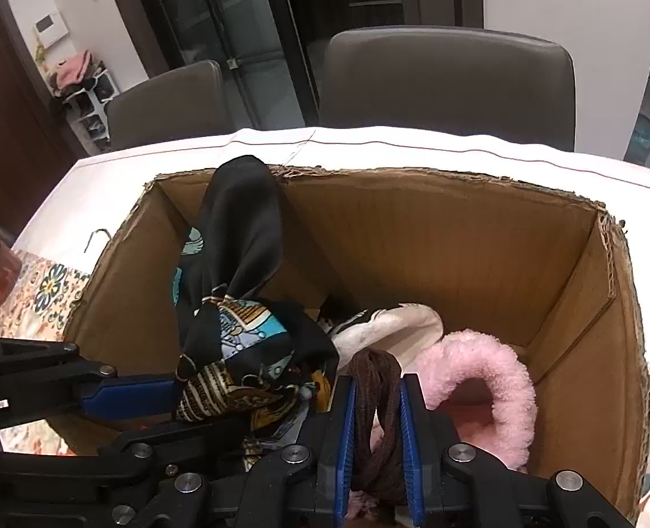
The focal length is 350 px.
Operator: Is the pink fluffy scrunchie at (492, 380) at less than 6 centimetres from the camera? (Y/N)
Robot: N
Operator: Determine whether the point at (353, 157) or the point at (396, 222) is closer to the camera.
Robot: The point at (396, 222).
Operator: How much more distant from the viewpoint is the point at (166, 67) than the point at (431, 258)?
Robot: By about 134.7 centimetres.
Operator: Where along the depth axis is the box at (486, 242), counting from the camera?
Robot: 15.2 centimetres, roughly.
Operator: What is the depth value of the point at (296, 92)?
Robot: 146.0 centimetres or so.
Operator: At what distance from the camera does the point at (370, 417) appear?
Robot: It's 10.6 centimetres away.
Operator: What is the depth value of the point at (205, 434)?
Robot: It's roughly 11.2 centimetres from the lens.
